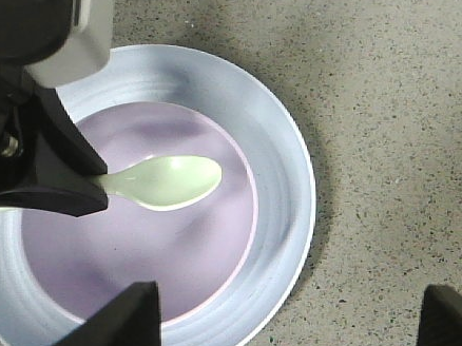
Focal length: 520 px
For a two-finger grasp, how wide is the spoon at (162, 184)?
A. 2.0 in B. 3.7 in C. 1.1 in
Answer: C
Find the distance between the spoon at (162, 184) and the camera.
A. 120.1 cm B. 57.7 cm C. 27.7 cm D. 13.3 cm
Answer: C
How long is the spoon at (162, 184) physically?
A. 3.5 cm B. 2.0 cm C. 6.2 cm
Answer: C
